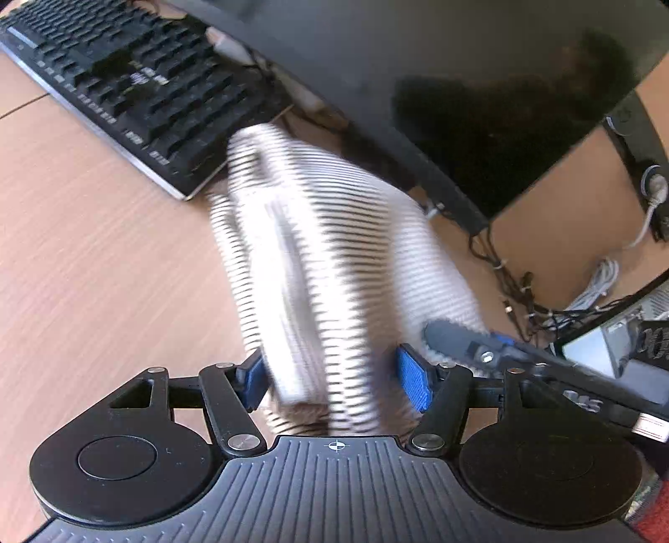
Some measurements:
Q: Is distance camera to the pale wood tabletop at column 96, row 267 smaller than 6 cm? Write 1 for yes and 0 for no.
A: 0
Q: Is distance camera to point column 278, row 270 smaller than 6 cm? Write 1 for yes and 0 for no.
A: 0
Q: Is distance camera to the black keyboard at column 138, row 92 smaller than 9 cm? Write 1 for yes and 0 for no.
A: 0
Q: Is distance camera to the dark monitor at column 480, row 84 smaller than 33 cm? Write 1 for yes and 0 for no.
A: 1
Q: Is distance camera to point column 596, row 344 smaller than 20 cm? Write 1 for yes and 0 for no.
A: 0
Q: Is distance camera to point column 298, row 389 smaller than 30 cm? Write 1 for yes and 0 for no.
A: 1
